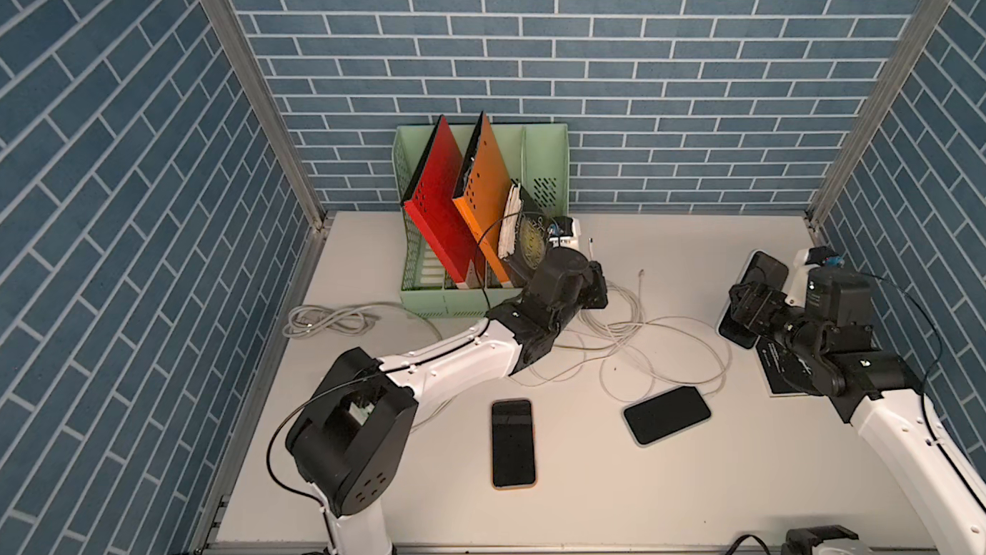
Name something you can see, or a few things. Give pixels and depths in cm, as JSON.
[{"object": "phone with orange case", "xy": [511, 420], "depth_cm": 89.1}]
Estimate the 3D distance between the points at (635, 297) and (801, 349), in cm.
44.8
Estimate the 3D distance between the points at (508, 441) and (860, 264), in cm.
82.3
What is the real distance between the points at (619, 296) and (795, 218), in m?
0.50
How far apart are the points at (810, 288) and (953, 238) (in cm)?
43.3
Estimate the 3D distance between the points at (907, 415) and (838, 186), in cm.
81.1
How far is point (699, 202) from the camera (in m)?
1.24
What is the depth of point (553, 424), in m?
0.91
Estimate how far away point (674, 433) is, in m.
0.89
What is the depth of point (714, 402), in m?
0.94
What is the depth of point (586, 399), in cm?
93.9
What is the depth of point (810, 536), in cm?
67.3
